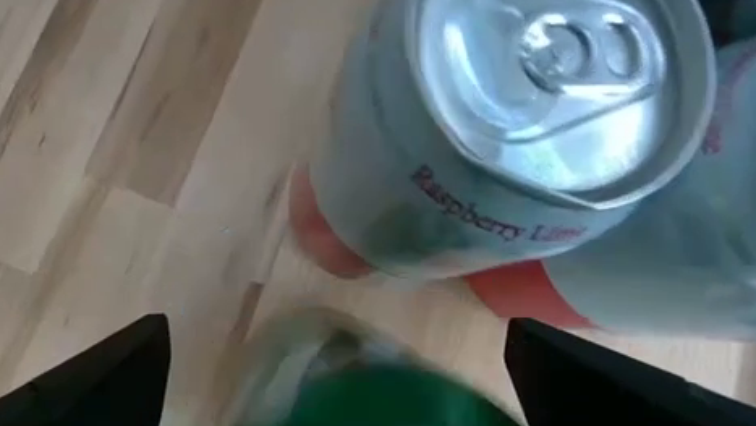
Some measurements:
Question: What's the straight-line gap from fingertip to the can at (526, 83)? A rough figure will do.
Answer: roughly 57 millimeters

